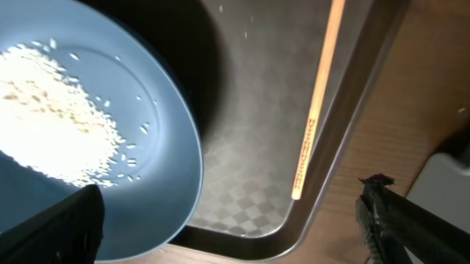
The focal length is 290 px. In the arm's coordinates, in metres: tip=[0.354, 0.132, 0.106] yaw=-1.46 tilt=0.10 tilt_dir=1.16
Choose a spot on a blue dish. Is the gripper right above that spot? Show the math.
Blue dish: pixel (4, 14)
Where the gripper would land: (240, 94)
Offset right in the picture ≈ -0.143 m
Offset up in the picture ≈ 0.054 m
Picture right, in the arm's axes = (cos(yaw), sin(yaw)) = (cos(-1.46), sin(-1.46)) = (0.111, -0.994)
Picture up, in the arm's axes = (-sin(yaw), cos(yaw)) = (0.994, 0.111)
Move = offset right × picture right + offset up × picture up = -0.143 × (0.111, -0.994) + 0.054 × (0.994, 0.111) = (0.038, 0.148) m
New position = tip + move = (0.354, 0.132) + (0.038, 0.148) = (0.392, 0.280) m
Length of the move = √(0.038² + 0.148²) = 0.153 m
Lined up (within 0.02 m)? 0.153 ≥ 0.02, so no
